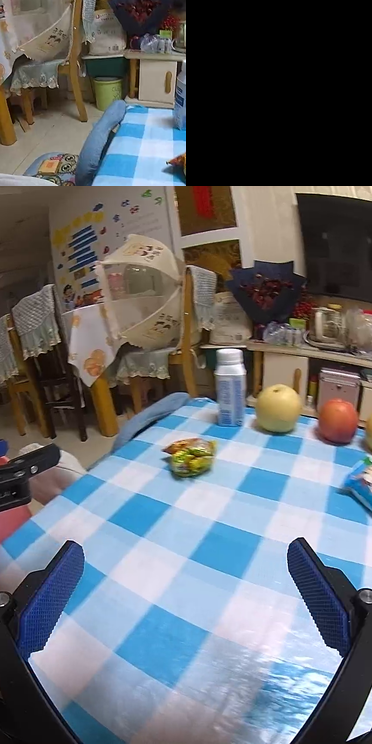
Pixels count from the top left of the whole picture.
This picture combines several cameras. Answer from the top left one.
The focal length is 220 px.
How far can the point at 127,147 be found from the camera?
1.163ft

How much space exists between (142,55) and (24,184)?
1.215m

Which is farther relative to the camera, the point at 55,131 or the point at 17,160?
the point at 55,131

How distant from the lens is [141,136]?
388 mm

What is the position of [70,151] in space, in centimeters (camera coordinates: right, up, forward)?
(-13.4, -32.2, 118.2)

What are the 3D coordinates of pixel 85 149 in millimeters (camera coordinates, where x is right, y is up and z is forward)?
(-14, -98, 367)

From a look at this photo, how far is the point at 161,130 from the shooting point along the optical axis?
0.401 meters

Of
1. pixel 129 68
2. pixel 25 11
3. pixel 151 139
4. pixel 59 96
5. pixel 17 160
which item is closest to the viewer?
pixel 151 139

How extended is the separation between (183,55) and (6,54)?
1067 mm

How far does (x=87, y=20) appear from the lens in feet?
4.505

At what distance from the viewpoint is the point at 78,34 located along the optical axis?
1.315m

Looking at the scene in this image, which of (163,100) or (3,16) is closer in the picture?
(3,16)

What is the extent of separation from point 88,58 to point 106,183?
132.8cm

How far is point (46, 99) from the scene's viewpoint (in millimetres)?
1803

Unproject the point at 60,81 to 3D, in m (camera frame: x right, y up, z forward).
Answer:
(-0.301, 0.113, 1.966)

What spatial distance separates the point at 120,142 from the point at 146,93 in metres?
1.110

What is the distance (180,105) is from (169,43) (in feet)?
3.327

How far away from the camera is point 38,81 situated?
1.399 m

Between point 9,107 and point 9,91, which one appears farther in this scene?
point 9,107

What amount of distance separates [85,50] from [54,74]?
381 millimetres

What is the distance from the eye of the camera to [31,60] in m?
1.410

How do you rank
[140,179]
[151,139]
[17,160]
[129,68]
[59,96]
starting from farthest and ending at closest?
[59,96]
[129,68]
[17,160]
[151,139]
[140,179]

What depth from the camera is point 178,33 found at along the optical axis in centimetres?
134.6
